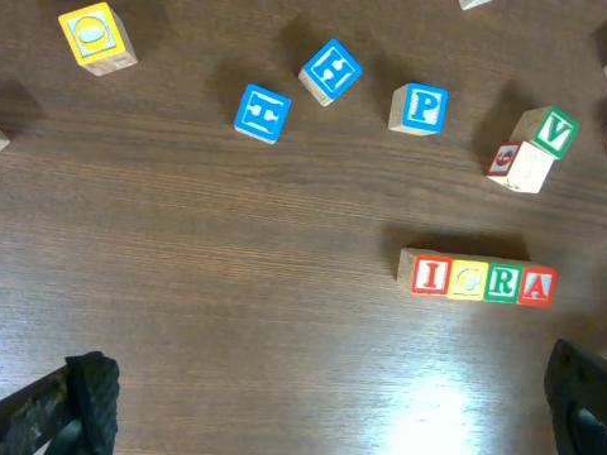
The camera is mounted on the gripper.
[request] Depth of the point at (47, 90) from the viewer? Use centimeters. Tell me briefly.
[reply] From where the picture was taken, the point at (47, 90) is about 28.2 centimetres away.
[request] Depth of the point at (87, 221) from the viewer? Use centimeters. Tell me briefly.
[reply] From where the picture was taken, the point at (87, 221) is about 29.7 centimetres away.
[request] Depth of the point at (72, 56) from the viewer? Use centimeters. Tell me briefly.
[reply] From where the picture was taken, the point at (72, 56) is about 28.1 centimetres away.
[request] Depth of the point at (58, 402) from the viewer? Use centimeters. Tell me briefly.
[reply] From where the picture was taken, the point at (58, 402) is about 7.5 centimetres away.
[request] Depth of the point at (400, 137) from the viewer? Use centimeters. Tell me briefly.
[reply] From where the picture was taken, the point at (400, 137) is about 31.8 centimetres away.
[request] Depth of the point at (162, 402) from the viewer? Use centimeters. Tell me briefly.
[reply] From where the picture was taken, the point at (162, 402) is about 32.2 centimetres away.
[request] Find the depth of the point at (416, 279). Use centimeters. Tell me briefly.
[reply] The range from the camera to the point at (416, 279) is 30.3 centimetres.
